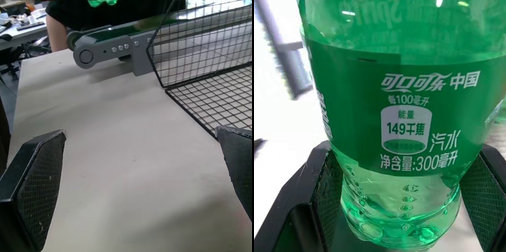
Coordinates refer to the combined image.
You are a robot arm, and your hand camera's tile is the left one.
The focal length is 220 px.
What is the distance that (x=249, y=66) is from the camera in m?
0.36

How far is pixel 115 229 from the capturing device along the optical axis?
163 mm

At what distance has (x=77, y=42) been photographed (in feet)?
1.19

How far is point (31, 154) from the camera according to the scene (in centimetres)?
7.0

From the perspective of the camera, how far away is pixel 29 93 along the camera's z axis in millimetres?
419

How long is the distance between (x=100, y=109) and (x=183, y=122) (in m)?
0.12

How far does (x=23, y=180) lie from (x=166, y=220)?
13.2 centimetres

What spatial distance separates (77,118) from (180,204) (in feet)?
0.63

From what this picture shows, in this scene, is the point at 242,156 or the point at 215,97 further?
the point at 215,97

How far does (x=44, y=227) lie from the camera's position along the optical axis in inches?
2.82

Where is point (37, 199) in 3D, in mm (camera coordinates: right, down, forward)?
(-28, 23, 68)

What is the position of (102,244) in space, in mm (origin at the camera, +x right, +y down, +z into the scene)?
(-17, 85, 154)

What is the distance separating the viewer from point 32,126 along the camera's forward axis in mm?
312

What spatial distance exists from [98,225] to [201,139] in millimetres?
140

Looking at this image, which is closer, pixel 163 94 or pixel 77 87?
pixel 163 94

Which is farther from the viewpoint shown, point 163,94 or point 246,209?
point 163,94

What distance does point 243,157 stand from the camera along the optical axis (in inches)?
3.31
